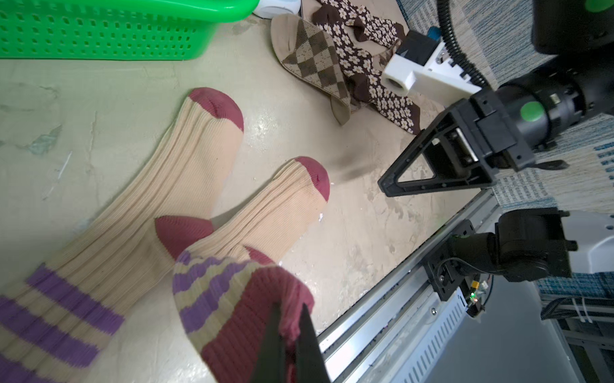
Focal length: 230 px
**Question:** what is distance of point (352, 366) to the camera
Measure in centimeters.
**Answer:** 26.2 centimetres.

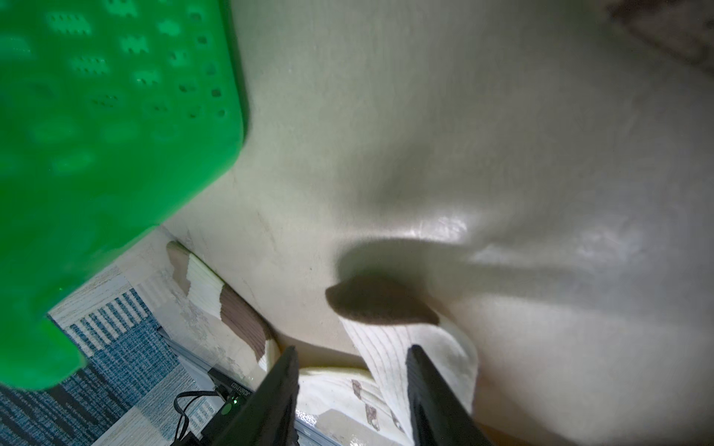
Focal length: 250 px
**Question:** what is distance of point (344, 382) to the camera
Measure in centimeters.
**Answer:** 18.8 centimetres.

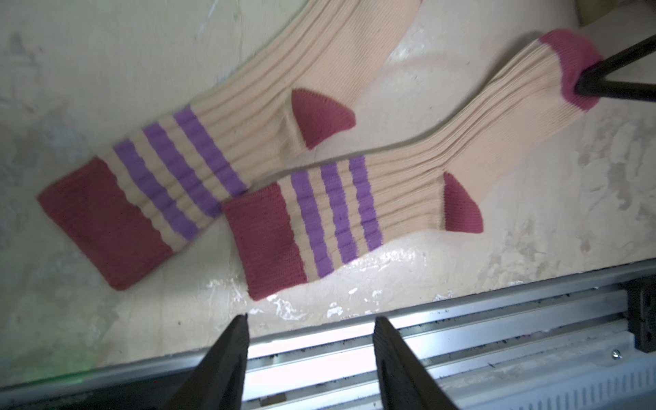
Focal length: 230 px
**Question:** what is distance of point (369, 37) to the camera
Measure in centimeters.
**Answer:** 17.7 centimetres.

